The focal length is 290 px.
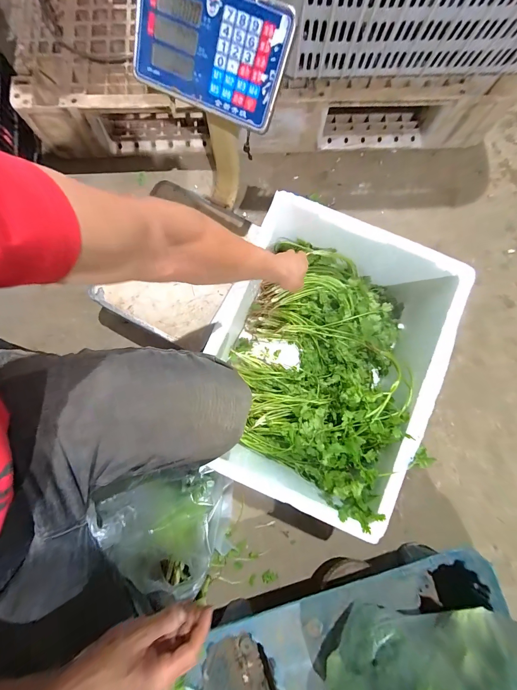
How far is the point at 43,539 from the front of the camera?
0.342 m

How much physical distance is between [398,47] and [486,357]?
28.40 inches

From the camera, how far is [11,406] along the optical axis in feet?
1.160

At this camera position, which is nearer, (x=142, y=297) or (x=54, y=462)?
(x=54, y=462)

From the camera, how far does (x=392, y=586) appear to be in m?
0.515

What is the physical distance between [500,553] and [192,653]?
71.3 cm

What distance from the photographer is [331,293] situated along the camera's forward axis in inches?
25.55

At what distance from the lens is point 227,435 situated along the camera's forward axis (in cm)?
34.4

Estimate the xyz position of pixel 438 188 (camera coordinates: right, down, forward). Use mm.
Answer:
(490, -423, 780)

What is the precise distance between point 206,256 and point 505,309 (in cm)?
81.1

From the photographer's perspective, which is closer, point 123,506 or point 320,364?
point 123,506

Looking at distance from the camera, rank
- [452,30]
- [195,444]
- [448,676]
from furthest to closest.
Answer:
[452,30] > [448,676] > [195,444]

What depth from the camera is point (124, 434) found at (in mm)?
328

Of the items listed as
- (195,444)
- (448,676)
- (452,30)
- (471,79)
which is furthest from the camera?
(471,79)

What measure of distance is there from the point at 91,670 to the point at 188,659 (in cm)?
10.5

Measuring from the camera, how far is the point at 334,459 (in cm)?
52.5

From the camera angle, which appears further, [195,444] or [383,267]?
[383,267]

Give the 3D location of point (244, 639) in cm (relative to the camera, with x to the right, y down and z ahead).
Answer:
(-3.0, 62.7, 61.3)

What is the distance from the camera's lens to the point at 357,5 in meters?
0.520

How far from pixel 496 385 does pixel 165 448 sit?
80.6 cm

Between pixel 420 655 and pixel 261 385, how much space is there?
1.547 ft

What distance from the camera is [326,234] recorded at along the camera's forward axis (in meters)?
0.591

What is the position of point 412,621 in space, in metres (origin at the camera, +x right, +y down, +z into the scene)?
(0.250, 0.447, 0.465)
